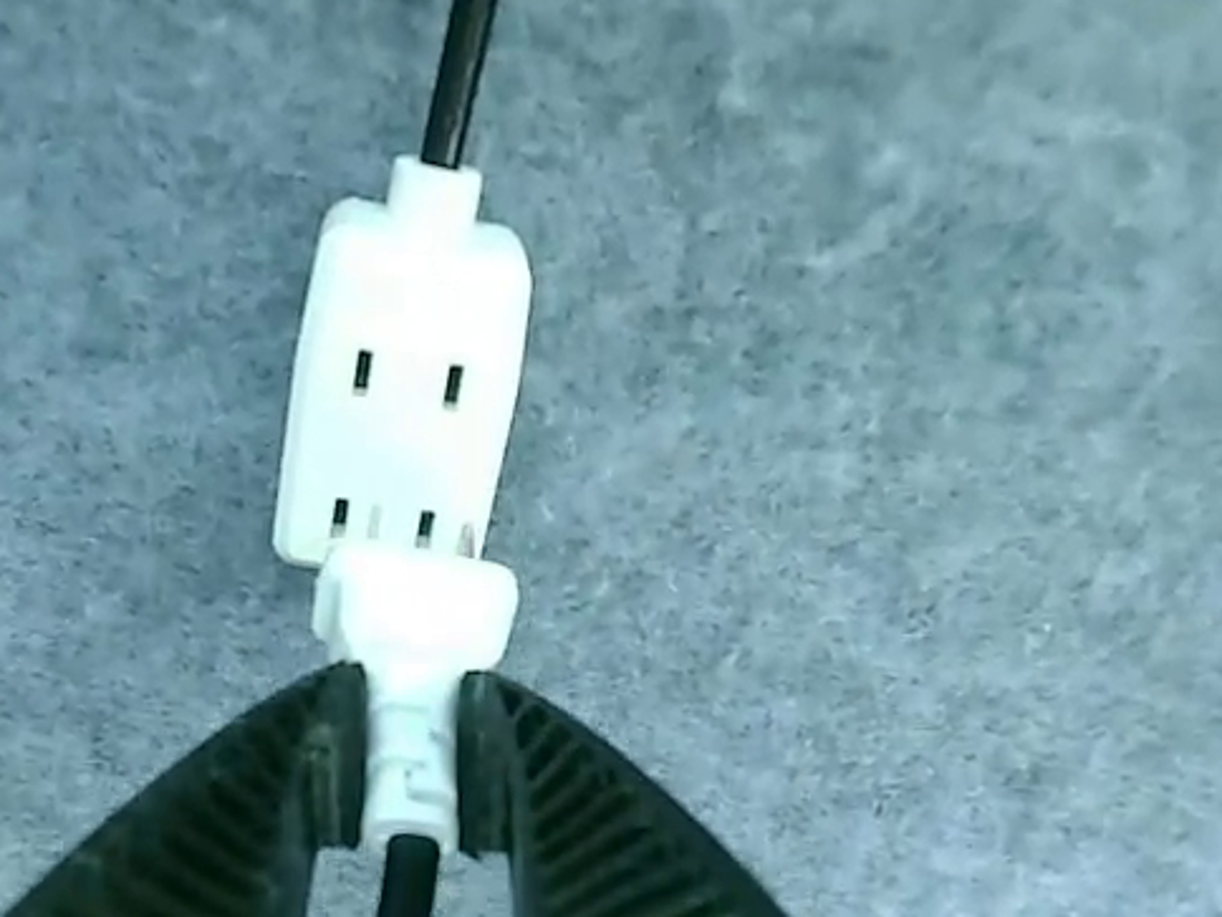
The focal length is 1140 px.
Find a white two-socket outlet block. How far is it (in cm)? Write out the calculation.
Position in the image: (410, 352)
Edge pixels: (296, 352), (515, 389)
Size in the image = sqrt((515 - 296)^2 + (389 - 352)^2) = 222 px
Physical size: about 2.9 cm
Distance = focal length * physical size / size in the image = 1140 * 2.9 / 222 = 14.9 cm
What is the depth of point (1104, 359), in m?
0.168
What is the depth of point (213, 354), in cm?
16.9
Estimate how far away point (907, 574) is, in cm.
18.3
